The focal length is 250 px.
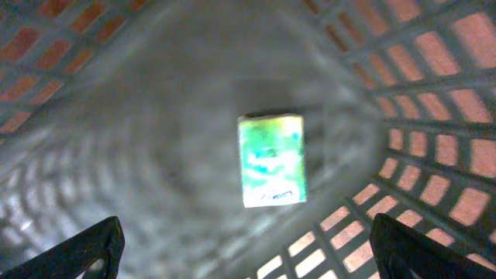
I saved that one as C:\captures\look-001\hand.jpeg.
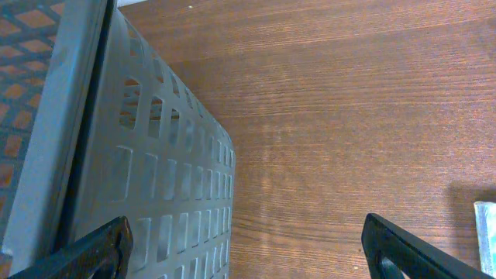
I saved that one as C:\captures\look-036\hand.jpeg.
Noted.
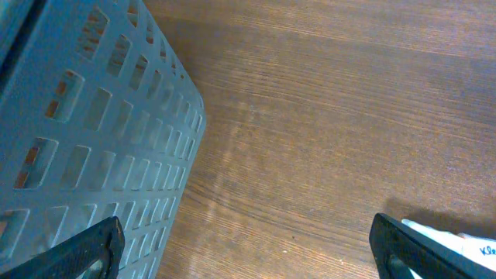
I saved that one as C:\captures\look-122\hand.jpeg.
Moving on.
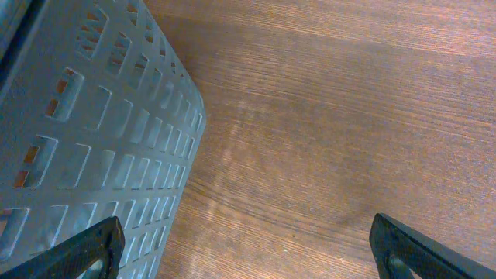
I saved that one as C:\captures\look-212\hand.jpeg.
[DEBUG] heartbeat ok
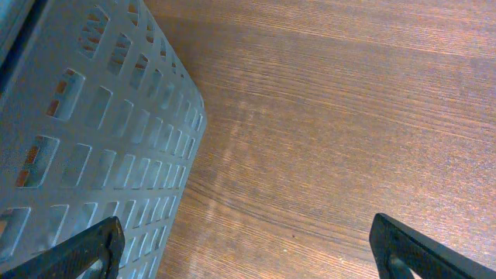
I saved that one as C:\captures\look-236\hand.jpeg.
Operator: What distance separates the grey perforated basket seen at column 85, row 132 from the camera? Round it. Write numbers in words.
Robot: Fifteen centimetres.
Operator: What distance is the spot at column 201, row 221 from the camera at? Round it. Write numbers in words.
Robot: Thirty-four centimetres.
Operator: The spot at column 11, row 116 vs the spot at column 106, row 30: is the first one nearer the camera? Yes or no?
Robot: Yes.
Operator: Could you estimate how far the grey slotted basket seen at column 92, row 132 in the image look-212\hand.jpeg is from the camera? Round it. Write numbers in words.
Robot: Fifteen centimetres.
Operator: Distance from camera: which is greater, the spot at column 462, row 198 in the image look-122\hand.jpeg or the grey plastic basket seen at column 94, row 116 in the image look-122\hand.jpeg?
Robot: The spot at column 462, row 198 in the image look-122\hand.jpeg.
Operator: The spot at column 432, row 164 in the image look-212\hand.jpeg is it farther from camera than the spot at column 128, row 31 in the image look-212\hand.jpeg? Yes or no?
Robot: Yes.
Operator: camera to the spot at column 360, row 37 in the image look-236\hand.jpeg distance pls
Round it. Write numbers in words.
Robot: Thirty-five centimetres.
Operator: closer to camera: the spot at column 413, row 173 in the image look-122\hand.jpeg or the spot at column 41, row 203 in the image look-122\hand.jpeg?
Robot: The spot at column 41, row 203 in the image look-122\hand.jpeg.
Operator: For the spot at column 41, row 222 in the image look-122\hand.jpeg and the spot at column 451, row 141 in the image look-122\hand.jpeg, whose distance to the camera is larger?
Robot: The spot at column 451, row 141 in the image look-122\hand.jpeg.
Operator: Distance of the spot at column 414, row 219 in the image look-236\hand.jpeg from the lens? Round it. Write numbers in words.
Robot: Twenty-nine centimetres.
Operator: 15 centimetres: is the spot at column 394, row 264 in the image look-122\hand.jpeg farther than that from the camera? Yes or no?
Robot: No.
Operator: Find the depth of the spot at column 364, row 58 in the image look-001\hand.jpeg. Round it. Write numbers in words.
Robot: Nineteen centimetres.
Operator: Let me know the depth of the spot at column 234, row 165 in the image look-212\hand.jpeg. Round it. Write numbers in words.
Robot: Thirty-five centimetres.
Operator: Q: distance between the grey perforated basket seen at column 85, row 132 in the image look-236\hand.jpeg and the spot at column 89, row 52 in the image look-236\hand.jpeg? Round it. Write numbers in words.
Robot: Five centimetres.
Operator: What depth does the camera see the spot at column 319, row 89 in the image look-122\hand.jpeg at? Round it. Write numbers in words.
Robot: Thirty-five centimetres.
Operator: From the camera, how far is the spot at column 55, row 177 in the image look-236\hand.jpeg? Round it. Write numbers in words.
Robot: Fourteen centimetres.
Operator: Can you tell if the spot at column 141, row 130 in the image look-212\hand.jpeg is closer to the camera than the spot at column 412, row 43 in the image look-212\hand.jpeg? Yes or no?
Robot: Yes.
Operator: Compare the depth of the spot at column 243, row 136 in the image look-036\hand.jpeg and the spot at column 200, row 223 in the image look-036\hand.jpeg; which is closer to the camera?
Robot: The spot at column 200, row 223 in the image look-036\hand.jpeg.
